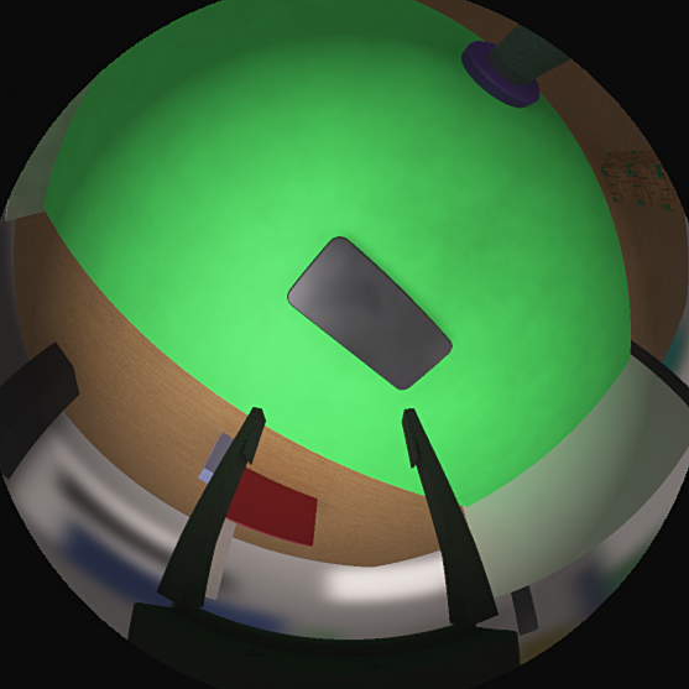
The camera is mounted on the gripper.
what depth is the phone @ 369,314 at
Options: 19.1 centimetres | 5.6 centimetres | 35.3 centimetres | 10.4 centimetres
19.1 centimetres
point 363,320 or point 349,419 nearer to camera
Options: point 349,419 | point 363,320
point 363,320
Point 349,419 is how far from the phone @ 369,314?
Options: 13.3 centimetres | 29.1 centimetres
13.3 centimetres
